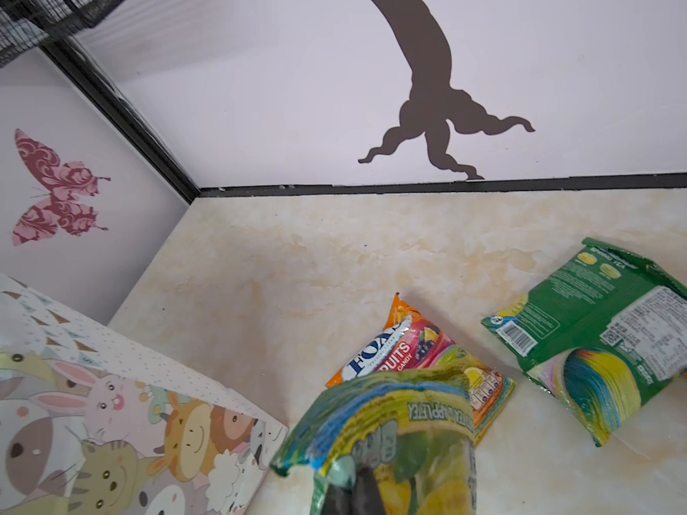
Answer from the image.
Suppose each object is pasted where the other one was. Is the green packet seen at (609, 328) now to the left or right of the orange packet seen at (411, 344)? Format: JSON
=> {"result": "left"}
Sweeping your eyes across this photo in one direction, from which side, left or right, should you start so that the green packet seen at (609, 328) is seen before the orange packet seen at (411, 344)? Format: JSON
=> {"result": "right"}
